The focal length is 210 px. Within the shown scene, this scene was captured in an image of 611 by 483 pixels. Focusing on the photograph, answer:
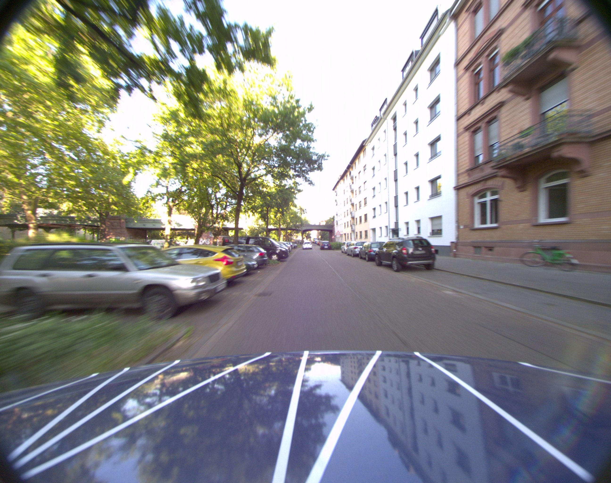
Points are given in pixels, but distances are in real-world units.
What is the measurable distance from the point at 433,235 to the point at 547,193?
26.1ft

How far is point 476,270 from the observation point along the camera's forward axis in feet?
31.9

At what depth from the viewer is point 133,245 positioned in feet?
46.1

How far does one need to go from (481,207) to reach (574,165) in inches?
253

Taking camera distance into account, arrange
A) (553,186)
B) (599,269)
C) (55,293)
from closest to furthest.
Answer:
(55,293) < (599,269) < (553,186)

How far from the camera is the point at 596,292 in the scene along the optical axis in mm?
5692

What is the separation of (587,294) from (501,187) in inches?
289

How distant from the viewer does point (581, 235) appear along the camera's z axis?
7785 mm

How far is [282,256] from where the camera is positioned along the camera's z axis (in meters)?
16.4

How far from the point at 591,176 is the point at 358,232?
110 feet

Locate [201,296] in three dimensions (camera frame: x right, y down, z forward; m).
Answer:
(-2.17, 1.09, 4.45)

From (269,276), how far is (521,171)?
1252 cm

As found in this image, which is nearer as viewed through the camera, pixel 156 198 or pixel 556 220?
pixel 556 220

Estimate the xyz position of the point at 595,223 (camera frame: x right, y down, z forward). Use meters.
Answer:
(9.96, -0.69, 7.41)

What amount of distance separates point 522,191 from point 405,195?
471 inches

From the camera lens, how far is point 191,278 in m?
4.64

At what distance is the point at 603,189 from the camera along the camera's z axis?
23.6 feet

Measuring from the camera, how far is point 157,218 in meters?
44.7

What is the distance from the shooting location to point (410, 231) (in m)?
20.5

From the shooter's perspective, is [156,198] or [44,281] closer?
[44,281]

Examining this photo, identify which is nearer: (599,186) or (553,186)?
(599,186)

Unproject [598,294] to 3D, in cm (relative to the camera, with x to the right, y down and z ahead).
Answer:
(742, 129, 546)

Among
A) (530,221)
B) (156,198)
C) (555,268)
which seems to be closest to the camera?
(555,268)
